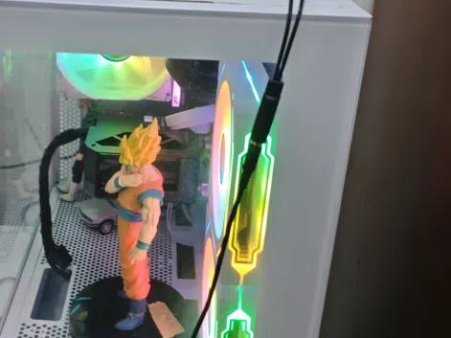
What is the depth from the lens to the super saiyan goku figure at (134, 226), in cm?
50.6
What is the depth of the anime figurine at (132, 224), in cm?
50.6
